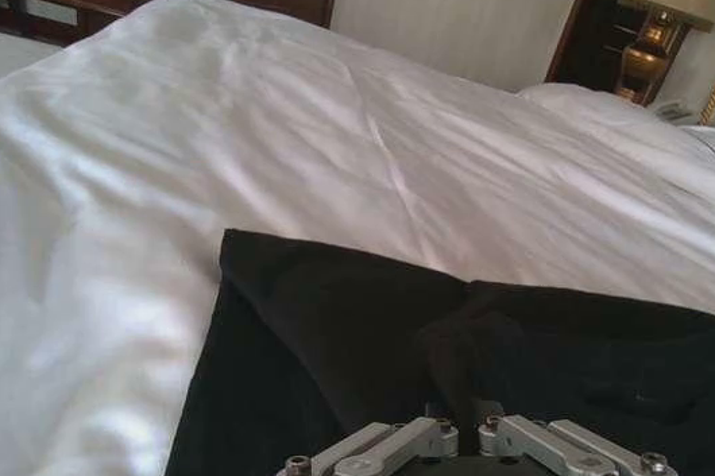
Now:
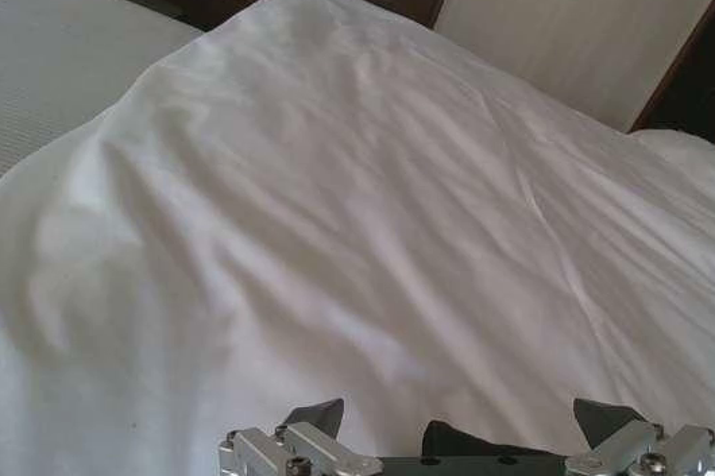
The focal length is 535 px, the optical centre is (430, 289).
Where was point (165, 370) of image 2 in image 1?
[19, 230]
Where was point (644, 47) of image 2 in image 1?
[535, 18]
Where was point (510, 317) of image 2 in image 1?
[332, 204]
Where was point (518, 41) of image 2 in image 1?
[416, 29]
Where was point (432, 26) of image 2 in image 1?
[327, 20]
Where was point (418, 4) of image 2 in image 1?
[309, 4]
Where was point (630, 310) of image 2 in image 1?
[453, 199]
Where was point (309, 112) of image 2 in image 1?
[166, 86]
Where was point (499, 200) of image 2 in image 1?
[345, 136]
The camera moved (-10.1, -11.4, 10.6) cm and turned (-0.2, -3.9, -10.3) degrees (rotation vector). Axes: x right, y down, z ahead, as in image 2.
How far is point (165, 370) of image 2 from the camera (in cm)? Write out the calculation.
Same point in image 1: (19, 230)
Lens distortion: small
With the camera's turn undone = (19, 230) rotated by (0.2, 3.9, 10.3) degrees = (90, 165)
Parallax in y = 165 - 370 = -205 px
Pixels from centre = 165 - 289 = -124 px
Depth = (focal length * move down - pixels from centre * move ahead) / parallax = (535 * (-11.4) - (-124) * 10.6) / (-205) = (-6099 - (-1314.4)) / (-205) = -4784.6 / (-205) = 23.3 cm
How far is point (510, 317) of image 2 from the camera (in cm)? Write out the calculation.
Same point in image 1: (332, 204)
Lens distortion: small
With the camera's turn undone = (332, 204) rotated by (0.2, 3.9, 10.3) degrees = (386, 190)
Parallax in y = 190 - 317 = -127 px
Pixels from centre = 190 - 289 = -99 px
Depth = (focal length * move down - pixels from centre * move ahead) / parallax = (535 * (-11.4) - (-99) * 10.6) / (-127) = (-6099 - (-1049.4)) / (-127) = -5049.6 / (-127) = 39.8 cm
